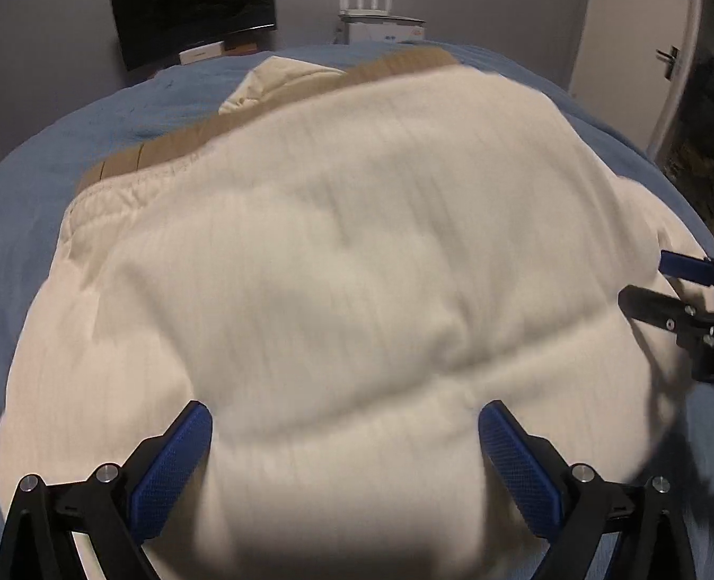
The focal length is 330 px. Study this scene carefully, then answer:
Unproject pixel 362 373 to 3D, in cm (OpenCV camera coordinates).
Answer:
(0.2, 2.9, 10.9)

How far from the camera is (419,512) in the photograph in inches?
3.62

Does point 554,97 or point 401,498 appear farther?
point 554,97

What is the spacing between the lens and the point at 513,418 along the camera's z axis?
0.092 metres

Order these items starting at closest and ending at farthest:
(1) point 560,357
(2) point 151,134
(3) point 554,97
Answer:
(1) point 560,357
(2) point 151,134
(3) point 554,97

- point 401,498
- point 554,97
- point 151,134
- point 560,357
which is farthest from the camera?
point 554,97

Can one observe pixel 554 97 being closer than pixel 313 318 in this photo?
No

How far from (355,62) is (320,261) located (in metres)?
0.567

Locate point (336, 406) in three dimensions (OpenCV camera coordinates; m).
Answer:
(-0.007, 0.041, 0.108)

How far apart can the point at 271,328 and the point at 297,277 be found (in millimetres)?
21

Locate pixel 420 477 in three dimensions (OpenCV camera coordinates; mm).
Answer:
(23, 65, 98)

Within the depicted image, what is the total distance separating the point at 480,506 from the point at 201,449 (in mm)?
103

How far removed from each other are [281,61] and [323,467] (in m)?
0.277

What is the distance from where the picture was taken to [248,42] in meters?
1.074

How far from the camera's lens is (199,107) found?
37.1 centimetres

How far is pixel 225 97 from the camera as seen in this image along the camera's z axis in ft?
1.268

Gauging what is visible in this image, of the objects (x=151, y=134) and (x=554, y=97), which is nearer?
(x=151, y=134)

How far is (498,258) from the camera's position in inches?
4.74

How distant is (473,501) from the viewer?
0.093m

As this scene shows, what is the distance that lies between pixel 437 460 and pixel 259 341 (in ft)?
0.252

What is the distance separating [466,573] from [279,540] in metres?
0.070

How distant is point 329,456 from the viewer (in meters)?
0.102

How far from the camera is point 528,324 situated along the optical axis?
0.393 ft
